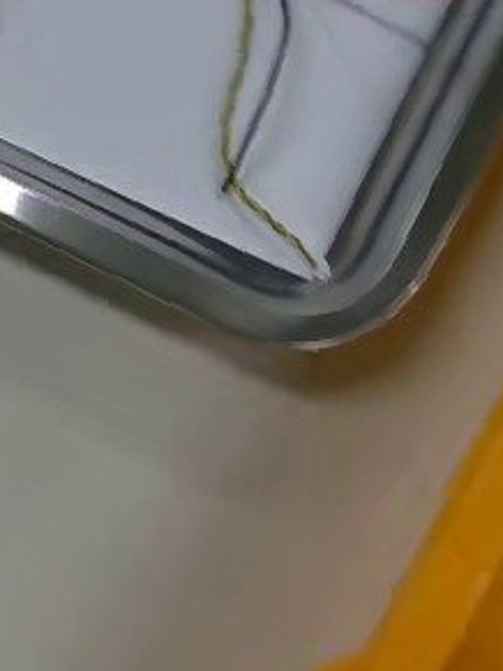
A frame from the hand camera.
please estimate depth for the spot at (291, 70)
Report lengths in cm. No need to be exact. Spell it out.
twenty-nine centimetres
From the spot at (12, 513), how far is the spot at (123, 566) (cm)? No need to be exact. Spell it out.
four centimetres
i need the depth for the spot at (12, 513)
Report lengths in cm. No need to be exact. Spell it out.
twenty-seven centimetres
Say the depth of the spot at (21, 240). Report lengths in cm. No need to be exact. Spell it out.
twenty-eight centimetres
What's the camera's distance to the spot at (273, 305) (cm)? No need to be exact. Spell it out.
twenty-seven centimetres
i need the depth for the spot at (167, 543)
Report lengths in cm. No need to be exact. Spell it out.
twenty-eight centimetres
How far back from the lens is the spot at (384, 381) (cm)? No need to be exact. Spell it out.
twenty-nine centimetres
